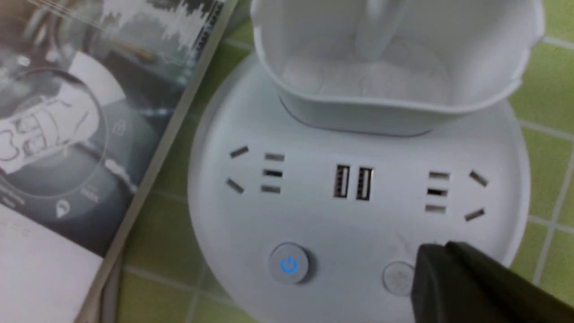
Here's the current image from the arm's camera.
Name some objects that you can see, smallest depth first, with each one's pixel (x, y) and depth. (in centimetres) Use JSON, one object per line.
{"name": "white plastic container", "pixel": [445, 61], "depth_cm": 15.5}
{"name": "magazine", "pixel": [95, 95], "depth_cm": 15.6}
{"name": "white round power strip", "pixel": [298, 222], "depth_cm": 15.7}

